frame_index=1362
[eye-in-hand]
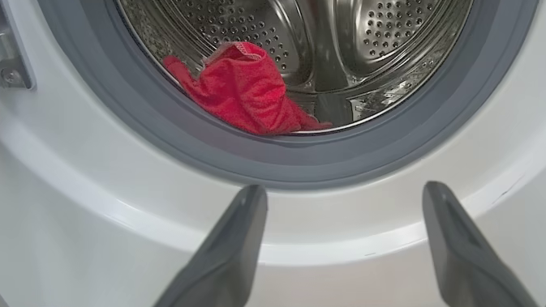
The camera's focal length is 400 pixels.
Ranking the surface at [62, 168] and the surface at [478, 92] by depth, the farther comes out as the surface at [62, 168].
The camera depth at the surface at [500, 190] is 335 mm.
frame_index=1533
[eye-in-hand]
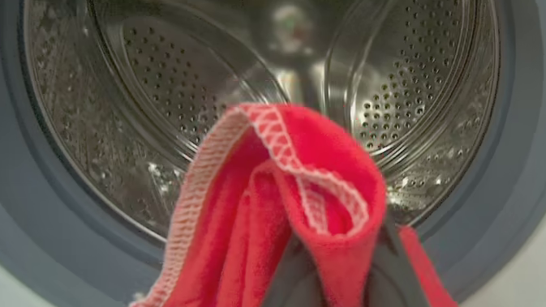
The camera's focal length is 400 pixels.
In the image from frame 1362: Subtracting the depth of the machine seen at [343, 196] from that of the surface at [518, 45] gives -105 mm.
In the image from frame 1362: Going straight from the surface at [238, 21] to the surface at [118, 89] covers 405 mm.
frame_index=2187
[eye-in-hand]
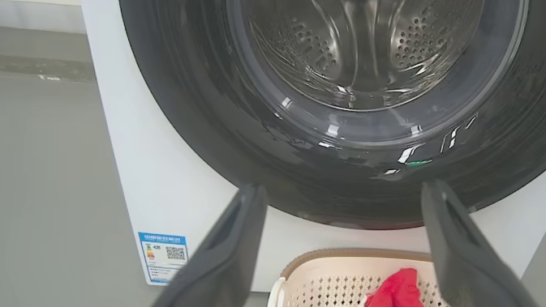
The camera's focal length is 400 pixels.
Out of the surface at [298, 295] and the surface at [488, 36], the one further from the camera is the surface at [298, 295].
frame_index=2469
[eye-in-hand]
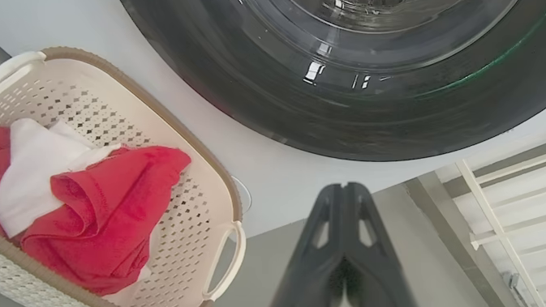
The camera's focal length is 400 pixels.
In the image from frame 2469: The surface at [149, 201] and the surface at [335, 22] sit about 305 mm from each other.
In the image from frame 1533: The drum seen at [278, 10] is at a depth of 559 mm.
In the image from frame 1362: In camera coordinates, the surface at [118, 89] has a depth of 338 mm.
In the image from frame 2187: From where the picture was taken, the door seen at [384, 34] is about 453 mm away.
